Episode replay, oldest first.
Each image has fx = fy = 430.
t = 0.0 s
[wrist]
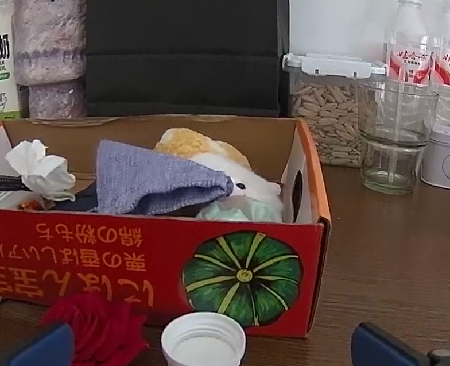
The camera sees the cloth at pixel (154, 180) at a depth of 25.3 centimetres.
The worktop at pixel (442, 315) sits 23.5 centimetres from the camera.
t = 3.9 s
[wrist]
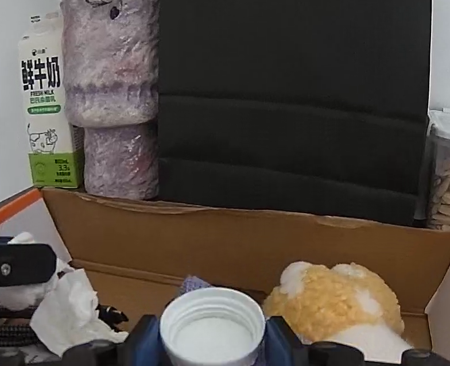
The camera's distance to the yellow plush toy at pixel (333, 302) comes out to 18.7 centimetres.
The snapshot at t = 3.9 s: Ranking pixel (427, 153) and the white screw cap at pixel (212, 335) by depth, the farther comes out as pixel (427, 153).
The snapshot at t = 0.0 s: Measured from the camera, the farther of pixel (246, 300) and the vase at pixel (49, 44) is the vase at pixel (49, 44).
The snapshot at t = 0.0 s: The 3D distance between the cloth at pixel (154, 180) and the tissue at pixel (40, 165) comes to 9.3 centimetres.
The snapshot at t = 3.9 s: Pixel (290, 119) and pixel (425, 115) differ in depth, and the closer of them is pixel (425, 115).
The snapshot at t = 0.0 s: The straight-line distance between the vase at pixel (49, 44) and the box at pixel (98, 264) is 42.9 centimetres.
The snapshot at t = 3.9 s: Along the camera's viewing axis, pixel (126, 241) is 32.5 centimetres out.
